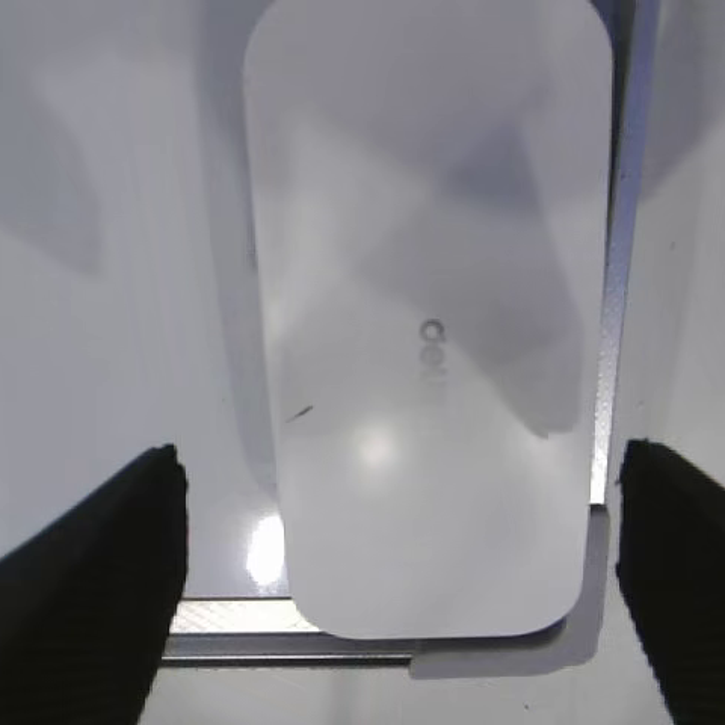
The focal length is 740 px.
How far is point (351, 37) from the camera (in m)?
0.130
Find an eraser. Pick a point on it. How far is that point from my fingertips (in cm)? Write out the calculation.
Where the fingertips would meet: pixel (399, 490), depth ≈ 12.1 cm
Eraser: pixel (426, 317), depth ≈ 14.0 cm
Ahead = object depth - fingertip depth = 14.0 - 12.1 = 1.9 cm
Right of the fingertips ≈ 0.5 cm
Down from the fingertips ≈ -2.9 cm
Distance = √(ahead² + right² + down²) = √(1.9² + 0.5² + (-2.9)²) = 3.5 cm
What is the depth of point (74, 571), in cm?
8.4
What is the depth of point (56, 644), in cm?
8.0
